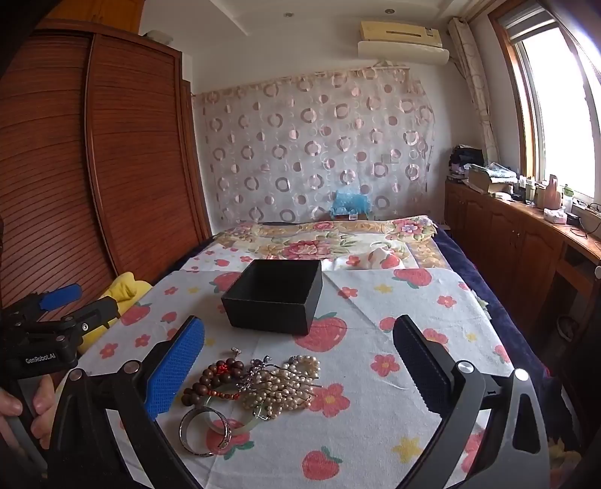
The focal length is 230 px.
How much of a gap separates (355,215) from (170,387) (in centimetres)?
205.1

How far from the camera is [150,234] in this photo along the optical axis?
1007 millimetres

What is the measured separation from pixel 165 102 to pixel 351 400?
154.8cm

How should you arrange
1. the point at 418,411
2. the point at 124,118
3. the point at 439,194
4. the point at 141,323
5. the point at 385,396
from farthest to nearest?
the point at 439,194
the point at 124,118
the point at 141,323
the point at 385,396
the point at 418,411

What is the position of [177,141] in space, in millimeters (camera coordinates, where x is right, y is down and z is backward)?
(-752, -688, -1166)

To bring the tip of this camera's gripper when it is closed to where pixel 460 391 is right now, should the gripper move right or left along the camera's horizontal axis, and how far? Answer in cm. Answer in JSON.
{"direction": "right", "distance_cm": 4.9}

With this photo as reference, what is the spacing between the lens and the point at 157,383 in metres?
0.06

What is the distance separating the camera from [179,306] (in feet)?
1.35

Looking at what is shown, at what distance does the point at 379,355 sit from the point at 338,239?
1107mm

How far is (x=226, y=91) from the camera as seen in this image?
184.1 cm

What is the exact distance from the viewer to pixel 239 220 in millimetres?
2408

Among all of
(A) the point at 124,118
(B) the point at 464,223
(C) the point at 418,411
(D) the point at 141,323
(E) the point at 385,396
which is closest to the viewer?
(C) the point at 418,411

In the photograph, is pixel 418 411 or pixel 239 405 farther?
pixel 239 405

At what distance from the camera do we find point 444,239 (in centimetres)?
114.3

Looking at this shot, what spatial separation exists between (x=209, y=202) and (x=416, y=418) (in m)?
2.57

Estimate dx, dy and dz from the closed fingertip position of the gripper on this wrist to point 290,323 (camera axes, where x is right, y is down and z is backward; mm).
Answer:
(-13, 61, -184)

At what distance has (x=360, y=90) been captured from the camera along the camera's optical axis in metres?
1.67

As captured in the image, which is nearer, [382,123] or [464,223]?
[464,223]

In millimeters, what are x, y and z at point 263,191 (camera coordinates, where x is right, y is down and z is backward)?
(-362, -617, -2240)

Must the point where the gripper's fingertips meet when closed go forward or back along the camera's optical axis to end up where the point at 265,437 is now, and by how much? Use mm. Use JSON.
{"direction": "forward", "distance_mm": 48}

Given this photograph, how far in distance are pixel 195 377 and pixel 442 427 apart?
0.30m

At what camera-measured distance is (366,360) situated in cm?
25.9

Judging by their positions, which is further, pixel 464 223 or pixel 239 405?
pixel 464 223

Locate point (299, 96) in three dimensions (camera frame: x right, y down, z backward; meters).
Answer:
(-0.002, -1.456, -1.793)

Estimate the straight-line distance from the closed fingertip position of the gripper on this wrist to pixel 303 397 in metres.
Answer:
0.15

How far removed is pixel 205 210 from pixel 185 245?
1.19 m

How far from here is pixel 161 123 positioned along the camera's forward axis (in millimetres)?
990
